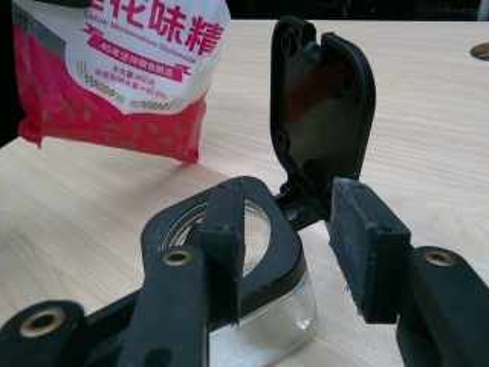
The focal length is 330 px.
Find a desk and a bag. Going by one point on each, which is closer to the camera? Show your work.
Desk: at (472, 153), depth ≈ 27.5 cm
Bag: at (109, 75), depth ≈ 24.8 cm
Compare the depths: 24.8 < 27.5
Closer: bag
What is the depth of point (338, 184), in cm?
9.4
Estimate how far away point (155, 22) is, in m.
0.234
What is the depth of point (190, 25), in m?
0.237
